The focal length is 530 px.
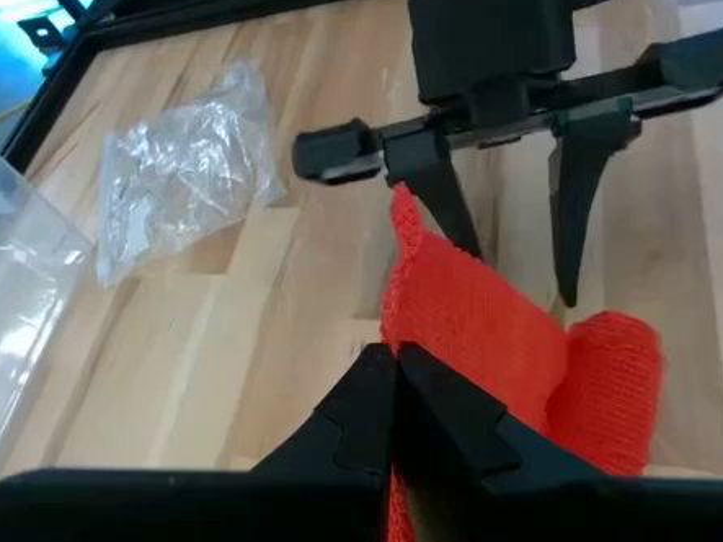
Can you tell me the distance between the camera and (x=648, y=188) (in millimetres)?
283

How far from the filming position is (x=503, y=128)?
23.1 cm

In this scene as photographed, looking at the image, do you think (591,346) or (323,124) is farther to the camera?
(323,124)

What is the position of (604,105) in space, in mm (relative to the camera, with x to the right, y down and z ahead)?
(99, -67, 221)

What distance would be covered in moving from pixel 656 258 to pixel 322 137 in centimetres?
17.1

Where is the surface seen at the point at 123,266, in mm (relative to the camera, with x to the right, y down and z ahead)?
(-175, -3, 376)

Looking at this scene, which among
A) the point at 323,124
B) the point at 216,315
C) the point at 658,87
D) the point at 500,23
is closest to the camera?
the point at 500,23

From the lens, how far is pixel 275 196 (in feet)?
1.197

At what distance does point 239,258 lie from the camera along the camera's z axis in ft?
1.141

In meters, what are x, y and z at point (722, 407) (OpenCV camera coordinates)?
(0.148, 0.056, 0.223)

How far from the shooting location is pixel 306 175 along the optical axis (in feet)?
0.797

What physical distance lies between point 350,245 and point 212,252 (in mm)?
100

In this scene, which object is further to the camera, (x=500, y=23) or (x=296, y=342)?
(x=296, y=342)

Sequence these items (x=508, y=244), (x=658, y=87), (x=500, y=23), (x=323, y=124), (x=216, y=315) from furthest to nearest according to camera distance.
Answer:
(x=323, y=124), (x=216, y=315), (x=508, y=244), (x=658, y=87), (x=500, y=23)

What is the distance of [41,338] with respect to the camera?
1.193 feet

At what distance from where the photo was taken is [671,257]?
261 mm

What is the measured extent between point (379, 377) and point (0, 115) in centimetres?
302.8

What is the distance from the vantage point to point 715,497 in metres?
0.035

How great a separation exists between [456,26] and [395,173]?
0.070 m

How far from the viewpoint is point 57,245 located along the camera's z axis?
38.7cm

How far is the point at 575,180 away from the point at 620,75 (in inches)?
1.77

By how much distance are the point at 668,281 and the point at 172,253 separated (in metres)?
0.301
